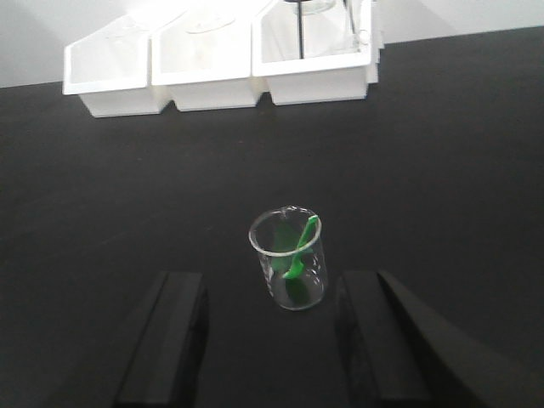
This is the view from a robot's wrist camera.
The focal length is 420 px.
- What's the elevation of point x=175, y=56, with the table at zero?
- 7.9 cm
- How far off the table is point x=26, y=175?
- 0.0 cm
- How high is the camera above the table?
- 24.8 cm
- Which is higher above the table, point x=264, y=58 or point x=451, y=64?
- Point x=264, y=58
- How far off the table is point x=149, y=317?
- 17.7 cm
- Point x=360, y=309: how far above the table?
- 16.6 cm
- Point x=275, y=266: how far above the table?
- 5.1 cm
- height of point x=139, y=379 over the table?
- 18.2 cm
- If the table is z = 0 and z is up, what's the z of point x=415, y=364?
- 16.9 cm
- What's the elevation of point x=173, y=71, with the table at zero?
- 6.3 cm
